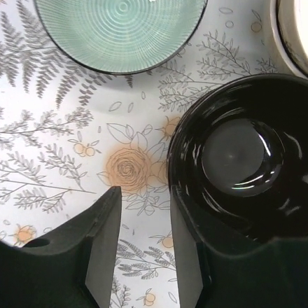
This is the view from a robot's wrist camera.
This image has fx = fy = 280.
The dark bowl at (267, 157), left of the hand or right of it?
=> right
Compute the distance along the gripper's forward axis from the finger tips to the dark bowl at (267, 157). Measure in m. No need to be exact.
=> 0.05
